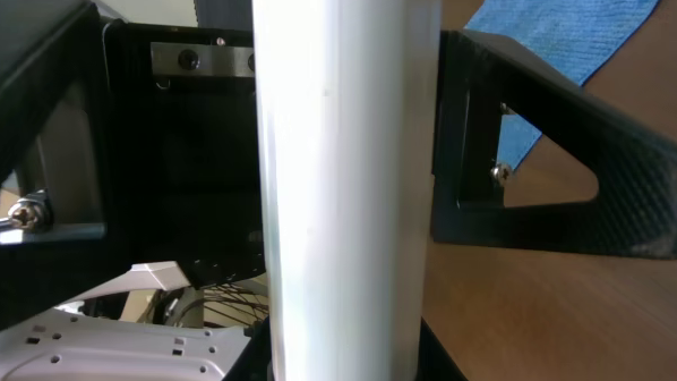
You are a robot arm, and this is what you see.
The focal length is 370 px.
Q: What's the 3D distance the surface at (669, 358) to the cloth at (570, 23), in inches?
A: approx 15.7 inches
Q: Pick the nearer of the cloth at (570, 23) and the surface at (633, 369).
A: The surface at (633, 369) is closest.
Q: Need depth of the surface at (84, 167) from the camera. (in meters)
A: Roughly 0.084 meters from the viewpoint.
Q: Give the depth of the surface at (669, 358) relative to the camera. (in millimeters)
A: I'd estimate 259 millimeters.
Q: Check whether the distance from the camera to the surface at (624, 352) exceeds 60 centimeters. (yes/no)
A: No
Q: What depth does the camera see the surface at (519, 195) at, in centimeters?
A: Somewhere near 41.4 centimeters.
